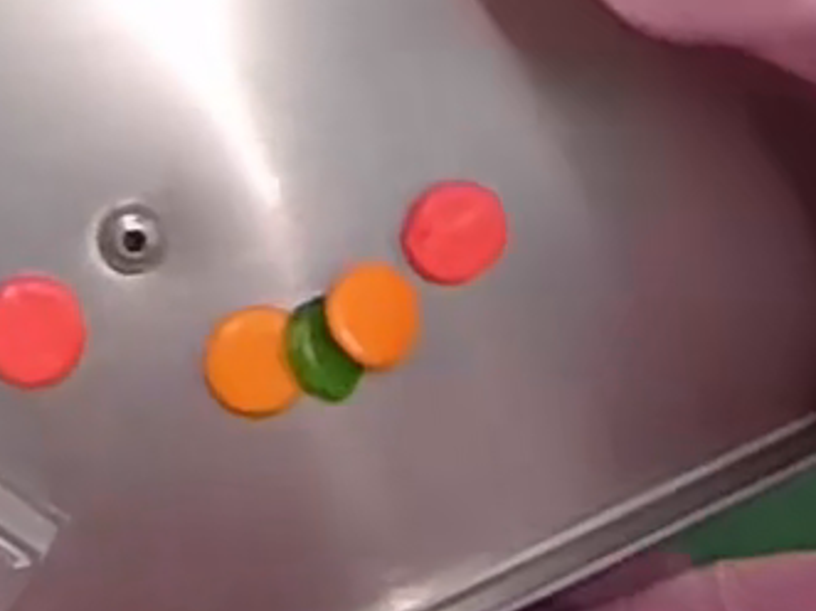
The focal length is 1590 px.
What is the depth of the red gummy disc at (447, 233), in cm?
44.8
